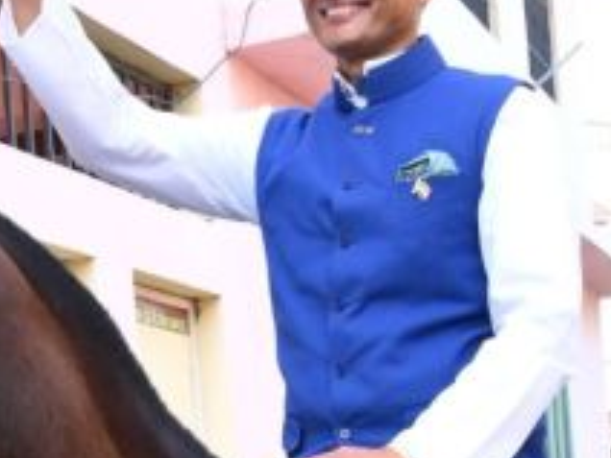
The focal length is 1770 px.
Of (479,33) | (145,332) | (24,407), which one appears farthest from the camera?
(479,33)

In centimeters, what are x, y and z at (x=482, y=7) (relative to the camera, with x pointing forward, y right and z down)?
(2002, 198, -249)

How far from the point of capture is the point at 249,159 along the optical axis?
3.61 meters

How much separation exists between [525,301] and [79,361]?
813mm

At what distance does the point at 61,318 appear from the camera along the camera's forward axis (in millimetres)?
2944

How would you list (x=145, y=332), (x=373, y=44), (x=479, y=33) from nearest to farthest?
(x=373, y=44), (x=145, y=332), (x=479, y=33)

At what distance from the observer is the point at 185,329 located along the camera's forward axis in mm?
11831

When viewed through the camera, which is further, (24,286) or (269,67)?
(269,67)

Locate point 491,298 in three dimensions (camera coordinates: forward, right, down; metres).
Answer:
(3.22, 0.34, 0.13)

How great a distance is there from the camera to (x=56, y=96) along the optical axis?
352 centimetres

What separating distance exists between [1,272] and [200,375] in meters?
9.10

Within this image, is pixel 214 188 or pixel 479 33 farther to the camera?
pixel 479 33

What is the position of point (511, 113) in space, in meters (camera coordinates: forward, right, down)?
(3.31, 0.38, -0.21)

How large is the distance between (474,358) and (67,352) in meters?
0.76

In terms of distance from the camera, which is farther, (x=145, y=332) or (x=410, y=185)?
(x=145, y=332)

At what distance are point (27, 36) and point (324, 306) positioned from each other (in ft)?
2.60

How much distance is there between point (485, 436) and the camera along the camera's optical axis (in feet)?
10.0

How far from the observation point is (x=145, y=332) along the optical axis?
36.2ft

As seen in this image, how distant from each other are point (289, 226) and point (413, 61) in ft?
1.31

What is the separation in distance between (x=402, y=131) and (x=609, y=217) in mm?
42078

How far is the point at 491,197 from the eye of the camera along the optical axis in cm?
323

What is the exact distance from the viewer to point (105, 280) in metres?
10.2

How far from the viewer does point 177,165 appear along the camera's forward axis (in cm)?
363
